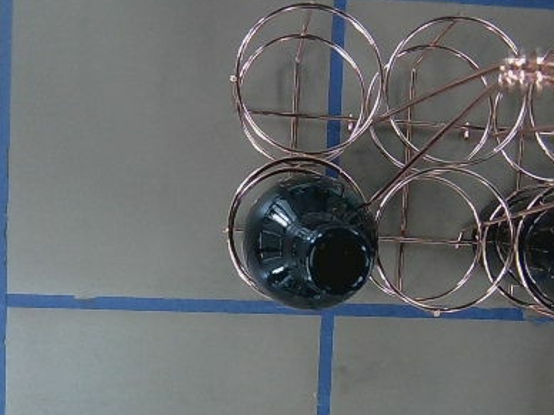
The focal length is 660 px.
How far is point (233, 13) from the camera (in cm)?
48.2
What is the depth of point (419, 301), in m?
0.502
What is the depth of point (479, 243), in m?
0.456
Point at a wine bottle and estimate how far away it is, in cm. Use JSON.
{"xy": [303, 243], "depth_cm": 26.5}
